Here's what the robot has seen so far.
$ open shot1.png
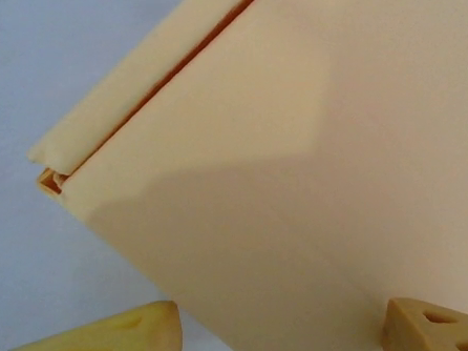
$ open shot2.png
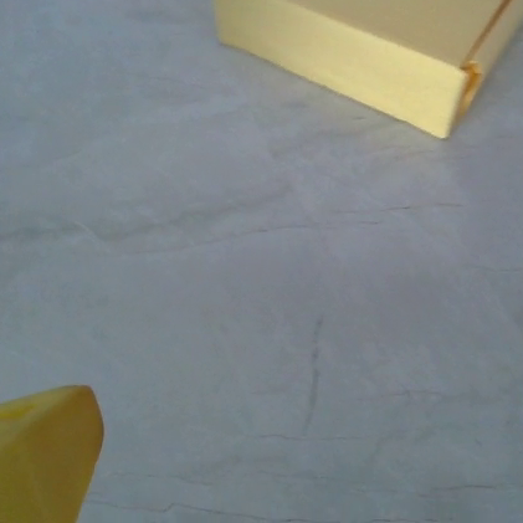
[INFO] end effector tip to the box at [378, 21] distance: 20 cm
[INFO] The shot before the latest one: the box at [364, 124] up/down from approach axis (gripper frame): up 4 cm
